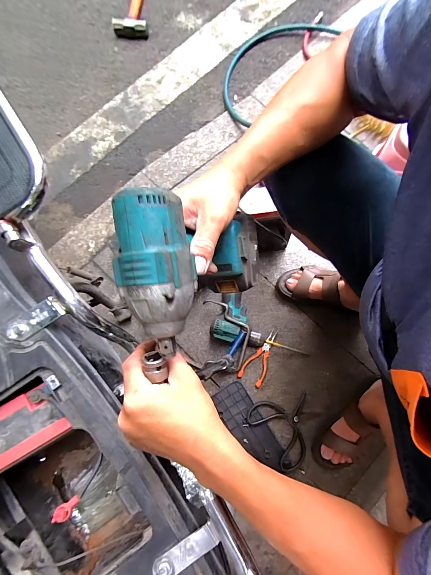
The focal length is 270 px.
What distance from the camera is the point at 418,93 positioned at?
239 mm

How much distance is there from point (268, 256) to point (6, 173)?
56.9cm

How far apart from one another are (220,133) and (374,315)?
0.824 m

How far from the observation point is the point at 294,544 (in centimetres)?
20.6

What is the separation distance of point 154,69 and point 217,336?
0.990m

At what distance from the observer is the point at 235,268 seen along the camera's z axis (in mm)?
366

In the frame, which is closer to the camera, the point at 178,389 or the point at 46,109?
the point at 178,389

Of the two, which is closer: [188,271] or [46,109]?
[188,271]

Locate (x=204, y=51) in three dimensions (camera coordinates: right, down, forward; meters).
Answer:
(-0.022, -0.825, 1.092)

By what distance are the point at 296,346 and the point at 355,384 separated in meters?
0.175

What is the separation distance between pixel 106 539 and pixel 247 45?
1.504 metres

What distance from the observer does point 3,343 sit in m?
0.366

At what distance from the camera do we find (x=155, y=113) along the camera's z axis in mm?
1032

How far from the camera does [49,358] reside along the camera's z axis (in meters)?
0.361

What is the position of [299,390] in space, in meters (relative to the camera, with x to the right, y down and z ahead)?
(0.219, 0.274, 0.637)

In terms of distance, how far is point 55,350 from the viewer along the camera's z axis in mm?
364

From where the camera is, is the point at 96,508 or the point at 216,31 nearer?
the point at 96,508

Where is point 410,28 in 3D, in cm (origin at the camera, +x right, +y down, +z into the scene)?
(16.6, -21.1, 23.4)

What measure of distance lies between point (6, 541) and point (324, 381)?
641mm

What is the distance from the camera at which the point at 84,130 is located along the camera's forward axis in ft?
3.347

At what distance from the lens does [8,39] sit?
113.2cm

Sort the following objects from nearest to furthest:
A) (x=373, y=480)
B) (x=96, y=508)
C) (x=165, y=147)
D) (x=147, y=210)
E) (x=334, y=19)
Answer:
(x=147, y=210)
(x=96, y=508)
(x=373, y=480)
(x=165, y=147)
(x=334, y=19)

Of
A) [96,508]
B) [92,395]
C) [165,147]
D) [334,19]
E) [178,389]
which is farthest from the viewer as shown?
[334,19]
